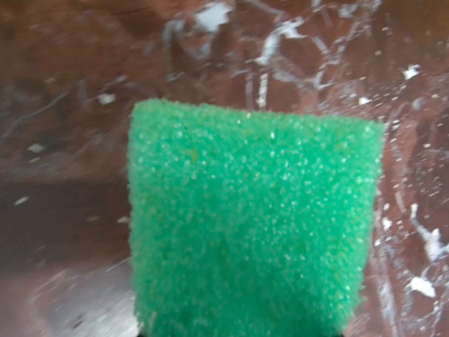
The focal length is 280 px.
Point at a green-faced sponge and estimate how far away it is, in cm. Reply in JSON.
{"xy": [253, 230], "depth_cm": 7.6}
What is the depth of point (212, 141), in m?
0.072
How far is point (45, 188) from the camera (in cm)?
14.7
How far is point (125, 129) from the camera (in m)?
0.159
